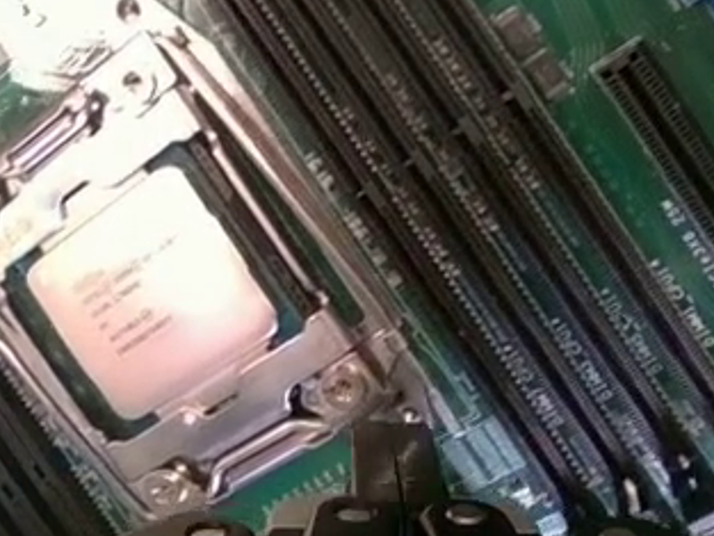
Is the surface at x=696, y=183 nearer the camera than the surface at x=3, y=44, or is it the reverse? the surface at x=696, y=183
What is the depth value of the surface at x=398, y=222? approx. 6.3 in
Depth estimate for the surface at x=242, y=197, please. approx. 6.5 in
What's the camera's distance to the surface at x=712, y=489? approx. 6.1 in
Please tell me the depth of the surface at x=256, y=439 as seen from the camera. approx. 7.0 in
Could you estimate how far the surface at x=279, y=169 is from the camera? approx. 6.5 in
